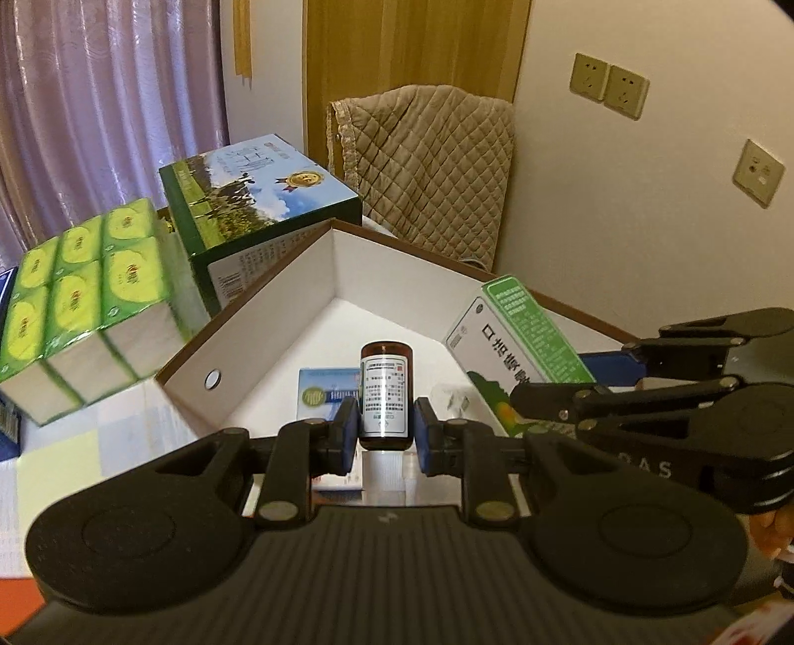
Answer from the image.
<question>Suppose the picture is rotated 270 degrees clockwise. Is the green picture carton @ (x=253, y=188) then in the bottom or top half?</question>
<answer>Bottom.</answer>
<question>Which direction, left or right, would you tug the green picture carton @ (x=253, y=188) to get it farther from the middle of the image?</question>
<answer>Left.</answer>
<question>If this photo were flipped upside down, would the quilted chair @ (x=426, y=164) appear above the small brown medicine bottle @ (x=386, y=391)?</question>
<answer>No.</answer>
